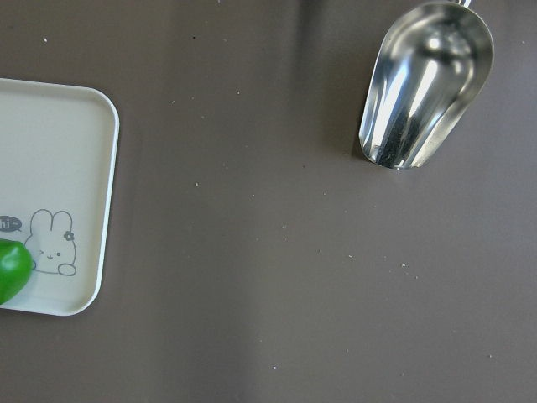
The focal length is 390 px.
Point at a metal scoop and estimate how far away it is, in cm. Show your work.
Position in the image: (423, 84)
Opposite edges: (374, 66), (471, 100)
Size in the image = √((471 − 374)² + (100 − 66)²) = 103 px
Actual size ≈ 9.2 cm
Distance from the camera = focal length × actual size / size in the image = 390 × 9.2 / 103 = 34.8 cm
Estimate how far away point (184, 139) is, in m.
0.383
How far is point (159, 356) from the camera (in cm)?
38.2
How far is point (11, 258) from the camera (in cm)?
35.1
